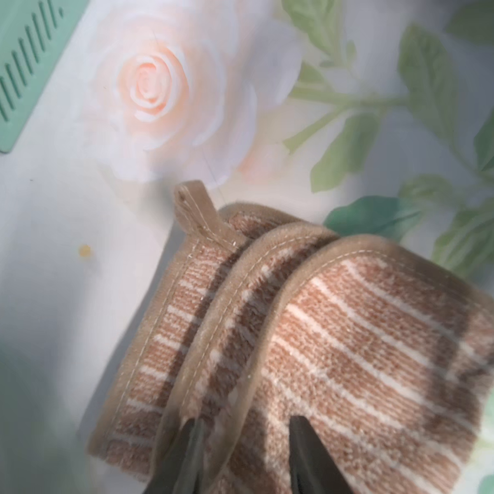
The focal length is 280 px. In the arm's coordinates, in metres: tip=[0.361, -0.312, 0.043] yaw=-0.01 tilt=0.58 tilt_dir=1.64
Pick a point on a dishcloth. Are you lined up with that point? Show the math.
Dishcloth: at (379, 355)
Spot straight below the gripper: (251, 393)
Offset right in the picture ≈ 0.053 m
Offset up in the picture ≈ 0.015 m
Picture right, in the arm's axes = (cos(yaw), sin(yaw)) = (cos(-0.01), sin(-0.01)) = (1.000, -0.010)
Picture up, in the arm's axes = (-sin(yaw), cos(yaw)) = (0.010, 1.000)
Move = offset right * picture right + offset up * picture up = 0.053 * (1.000, -0.010) + 0.015 * (0.010, 1.000) = (0.053, 0.014) m
New position = tip + move = (0.361, -0.312) + (0.053, 0.014) = (0.414, -0.298) m
Length of the move = sqrt(0.053^2 + 0.014^2) = 0.055 m
Lined up (within 0.02 m)? 0.055 >= 0.02, so no
